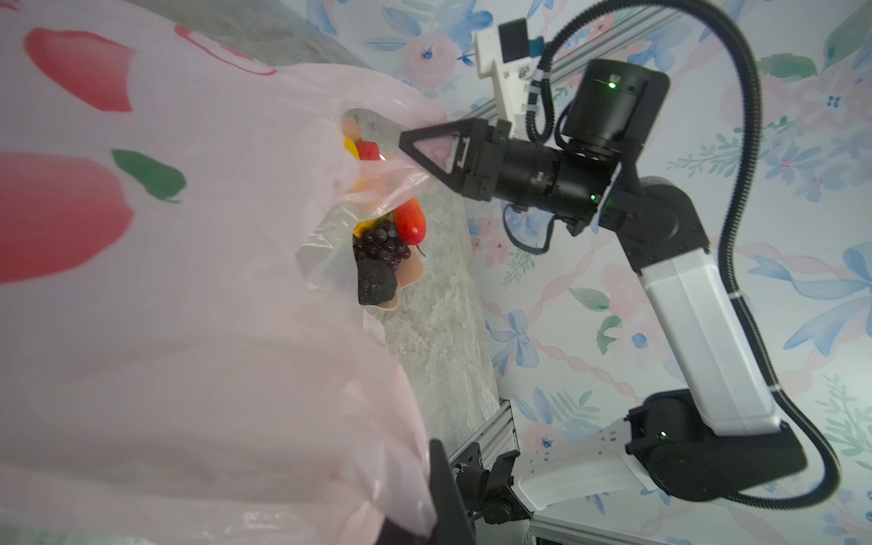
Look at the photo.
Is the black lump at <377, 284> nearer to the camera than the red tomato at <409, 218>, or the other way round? the black lump
